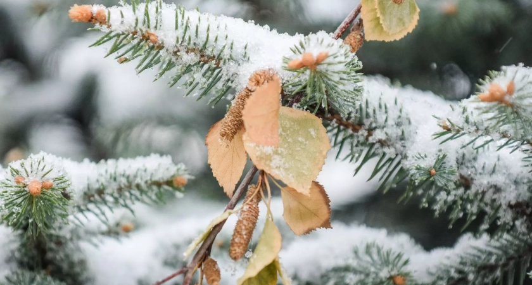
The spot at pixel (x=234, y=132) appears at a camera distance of 0.226 m.
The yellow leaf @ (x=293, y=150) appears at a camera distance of 0.214 m.
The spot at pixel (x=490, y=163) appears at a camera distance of 0.293 m.
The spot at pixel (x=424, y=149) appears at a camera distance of 0.284 m.
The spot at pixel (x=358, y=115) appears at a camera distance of 0.284 m.
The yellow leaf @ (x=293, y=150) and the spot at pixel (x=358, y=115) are 0.082 m apart.
